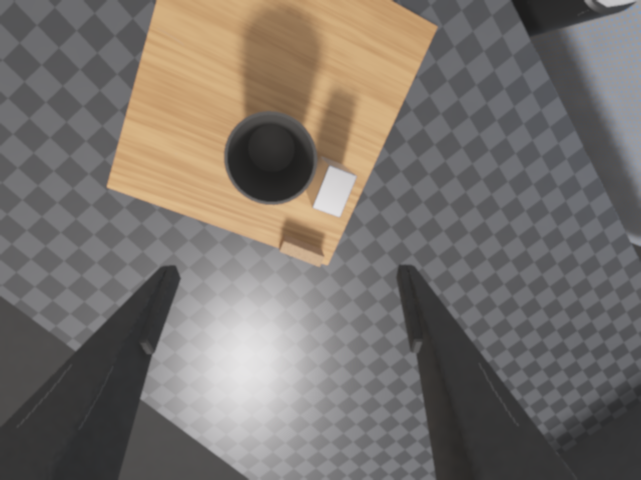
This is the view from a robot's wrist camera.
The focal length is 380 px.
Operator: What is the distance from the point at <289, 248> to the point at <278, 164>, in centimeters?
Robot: 10.1 cm
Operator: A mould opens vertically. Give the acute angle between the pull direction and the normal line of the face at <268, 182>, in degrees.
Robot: 83 degrees
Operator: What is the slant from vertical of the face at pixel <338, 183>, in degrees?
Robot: 90 degrees
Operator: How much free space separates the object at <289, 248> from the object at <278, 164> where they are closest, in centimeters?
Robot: 7.3 cm
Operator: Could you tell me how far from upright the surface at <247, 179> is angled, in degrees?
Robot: 7 degrees
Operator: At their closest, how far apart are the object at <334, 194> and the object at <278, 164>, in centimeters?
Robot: 1.6 cm
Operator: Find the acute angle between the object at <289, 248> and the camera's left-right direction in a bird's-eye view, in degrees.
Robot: 25 degrees
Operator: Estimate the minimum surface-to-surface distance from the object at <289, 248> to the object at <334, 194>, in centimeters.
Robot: 6.1 cm
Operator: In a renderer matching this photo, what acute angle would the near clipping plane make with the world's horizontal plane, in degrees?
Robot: 20 degrees
